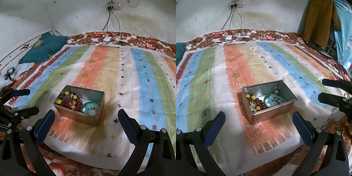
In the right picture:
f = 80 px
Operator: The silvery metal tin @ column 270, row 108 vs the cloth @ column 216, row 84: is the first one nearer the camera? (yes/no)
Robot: yes
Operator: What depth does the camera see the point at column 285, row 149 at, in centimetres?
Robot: 16.6 centimetres
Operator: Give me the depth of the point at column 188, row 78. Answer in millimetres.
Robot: 290 millimetres
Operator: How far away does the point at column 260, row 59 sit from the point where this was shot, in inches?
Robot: 19.5 inches
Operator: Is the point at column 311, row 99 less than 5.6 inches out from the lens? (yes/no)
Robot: no
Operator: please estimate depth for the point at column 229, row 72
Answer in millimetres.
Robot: 369 millimetres
